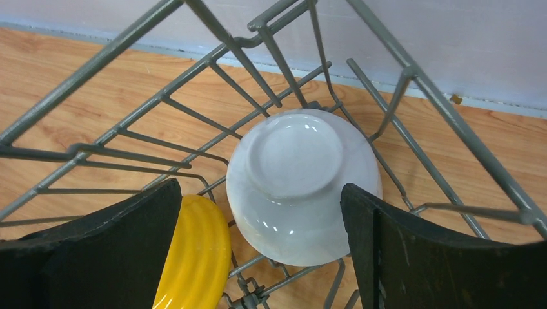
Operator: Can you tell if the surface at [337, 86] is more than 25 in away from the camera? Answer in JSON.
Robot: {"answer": false}
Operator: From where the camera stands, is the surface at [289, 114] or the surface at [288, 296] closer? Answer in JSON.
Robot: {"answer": "surface at [289, 114]"}
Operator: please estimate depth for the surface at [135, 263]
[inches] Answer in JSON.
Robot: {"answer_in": 4.0}
